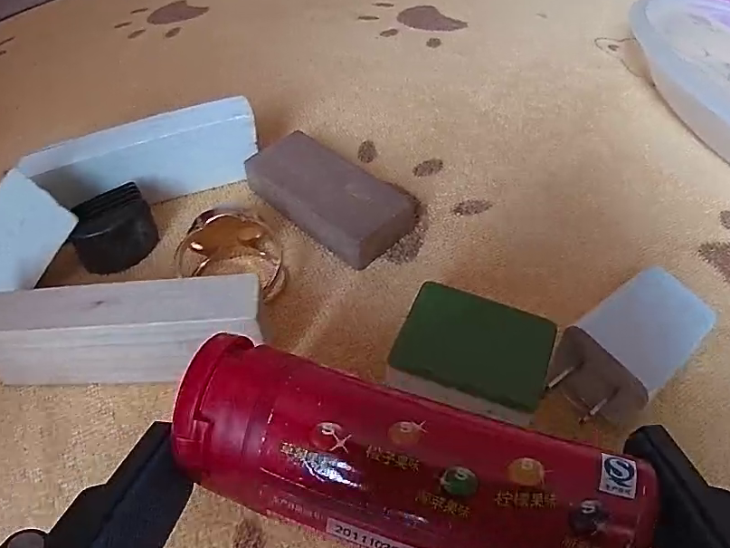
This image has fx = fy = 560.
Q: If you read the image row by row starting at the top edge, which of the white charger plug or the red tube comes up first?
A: The white charger plug.
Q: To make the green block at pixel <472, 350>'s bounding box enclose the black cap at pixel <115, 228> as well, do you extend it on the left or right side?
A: Left.
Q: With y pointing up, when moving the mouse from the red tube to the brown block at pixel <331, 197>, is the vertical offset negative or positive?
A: Positive.
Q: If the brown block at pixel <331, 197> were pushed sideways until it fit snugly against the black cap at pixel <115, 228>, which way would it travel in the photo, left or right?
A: Left.
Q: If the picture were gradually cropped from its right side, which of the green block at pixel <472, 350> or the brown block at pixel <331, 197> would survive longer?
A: The brown block.
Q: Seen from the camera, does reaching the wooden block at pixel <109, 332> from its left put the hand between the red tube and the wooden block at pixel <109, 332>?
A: No.
